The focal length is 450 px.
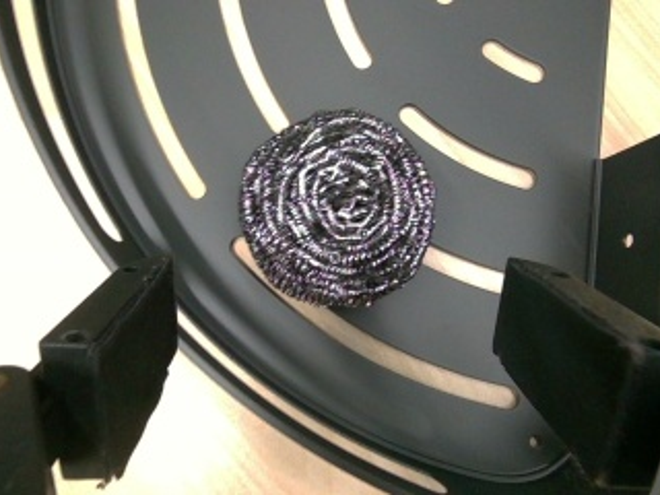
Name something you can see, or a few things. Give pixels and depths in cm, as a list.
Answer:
- tray floor (196,62): 17.2 cm
- round steel-wool scrubber (337,207): 13.1 cm

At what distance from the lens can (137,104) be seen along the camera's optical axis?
6.65 inches

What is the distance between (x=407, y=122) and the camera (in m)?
0.17

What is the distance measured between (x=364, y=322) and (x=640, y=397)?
0.11 m

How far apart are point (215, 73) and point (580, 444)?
16.3cm

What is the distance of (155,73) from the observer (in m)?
0.17

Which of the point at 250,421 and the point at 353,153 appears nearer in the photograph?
the point at 353,153

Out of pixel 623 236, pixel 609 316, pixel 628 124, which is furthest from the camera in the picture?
pixel 628 124

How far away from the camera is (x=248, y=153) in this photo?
0.560ft

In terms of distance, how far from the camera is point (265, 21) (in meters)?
0.17

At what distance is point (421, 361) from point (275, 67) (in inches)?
4.96

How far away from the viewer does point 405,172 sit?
0.447 feet

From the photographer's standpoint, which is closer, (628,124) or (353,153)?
(353,153)

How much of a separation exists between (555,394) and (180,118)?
0.15 metres

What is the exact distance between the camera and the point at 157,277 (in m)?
0.07

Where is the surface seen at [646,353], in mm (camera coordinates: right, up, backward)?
(44, -15, -66)

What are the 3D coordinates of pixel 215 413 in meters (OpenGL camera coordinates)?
(-0.043, -0.062, -0.164)

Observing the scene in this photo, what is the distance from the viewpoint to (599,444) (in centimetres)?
7.2
